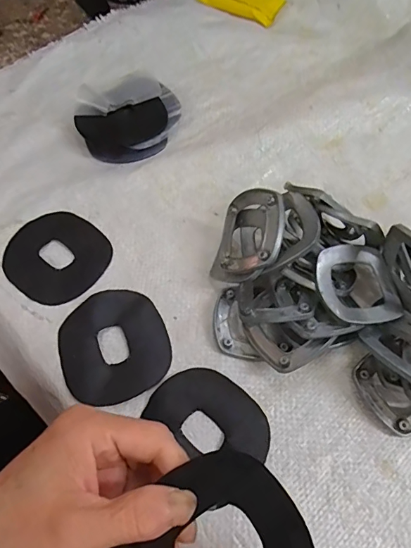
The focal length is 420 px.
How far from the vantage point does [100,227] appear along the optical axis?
0.358 meters

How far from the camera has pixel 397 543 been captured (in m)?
0.247

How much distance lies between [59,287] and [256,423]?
0.179 m

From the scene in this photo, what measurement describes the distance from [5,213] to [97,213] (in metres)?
0.076

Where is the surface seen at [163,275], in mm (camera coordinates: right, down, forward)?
(-33, 1, 334)

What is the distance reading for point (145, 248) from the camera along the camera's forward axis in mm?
345

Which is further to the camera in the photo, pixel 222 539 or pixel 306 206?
pixel 306 206

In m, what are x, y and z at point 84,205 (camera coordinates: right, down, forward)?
(-0.106, -0.060, 0.365)

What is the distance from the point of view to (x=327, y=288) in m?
0.282

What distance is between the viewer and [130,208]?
0.365 m

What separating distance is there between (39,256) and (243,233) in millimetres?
165

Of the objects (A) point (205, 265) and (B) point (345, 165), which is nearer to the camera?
(A) point (205, 265)

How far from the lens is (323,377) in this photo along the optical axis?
0.966ft

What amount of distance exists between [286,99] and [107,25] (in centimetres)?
23.4

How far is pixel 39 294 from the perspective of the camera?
32.3 cm

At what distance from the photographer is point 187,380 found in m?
0.292

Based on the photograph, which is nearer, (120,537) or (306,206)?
(120,537)

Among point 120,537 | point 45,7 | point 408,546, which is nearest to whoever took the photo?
point 120,537

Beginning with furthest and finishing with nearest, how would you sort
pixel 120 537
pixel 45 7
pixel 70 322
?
pixel 45 7 → pixel 70 322 → pixel 120 537

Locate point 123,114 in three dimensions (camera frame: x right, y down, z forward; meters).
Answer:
(-0.078, -0.151, 0.398)

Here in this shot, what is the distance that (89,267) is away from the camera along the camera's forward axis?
33.5cm

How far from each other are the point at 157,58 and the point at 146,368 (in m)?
0.345

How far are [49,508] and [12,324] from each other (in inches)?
6.81
